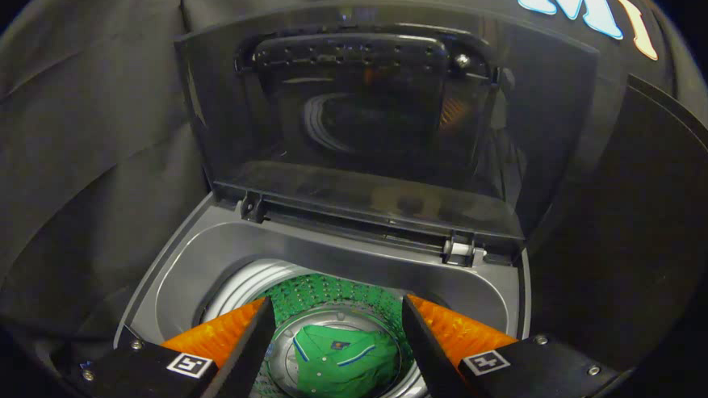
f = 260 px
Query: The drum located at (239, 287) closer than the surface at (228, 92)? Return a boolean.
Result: False
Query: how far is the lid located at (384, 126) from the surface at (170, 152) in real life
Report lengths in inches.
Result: Around 24.2in
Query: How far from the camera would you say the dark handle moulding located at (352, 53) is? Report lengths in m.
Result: Around 0.152m
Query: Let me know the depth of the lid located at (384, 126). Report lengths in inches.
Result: Around 7.7in
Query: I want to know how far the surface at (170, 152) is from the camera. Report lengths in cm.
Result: Around 55.4cm
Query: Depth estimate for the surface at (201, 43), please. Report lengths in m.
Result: Around 0.166m
